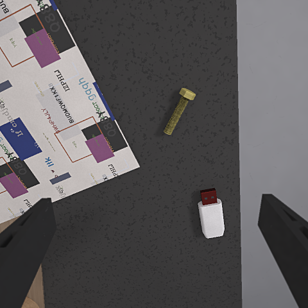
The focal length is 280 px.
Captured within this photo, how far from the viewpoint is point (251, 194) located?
1098mm

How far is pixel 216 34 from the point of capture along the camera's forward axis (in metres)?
0.178

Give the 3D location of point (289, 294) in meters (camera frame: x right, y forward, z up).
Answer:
(0.648, 1.344, -0.675)

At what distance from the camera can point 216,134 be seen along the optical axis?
206 mm

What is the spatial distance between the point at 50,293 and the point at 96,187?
13.1 centimetres

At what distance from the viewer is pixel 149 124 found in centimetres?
20.1

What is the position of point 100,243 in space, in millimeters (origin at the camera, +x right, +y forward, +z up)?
(-48, 246, -80)

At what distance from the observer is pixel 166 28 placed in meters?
0.175

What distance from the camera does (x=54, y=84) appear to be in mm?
185

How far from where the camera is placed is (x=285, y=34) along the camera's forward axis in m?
0.857

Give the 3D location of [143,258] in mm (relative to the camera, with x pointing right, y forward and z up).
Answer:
(-10, 255, -96)

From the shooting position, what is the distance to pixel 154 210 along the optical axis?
0.765 feet

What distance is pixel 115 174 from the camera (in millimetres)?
215

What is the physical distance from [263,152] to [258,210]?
0.847ft
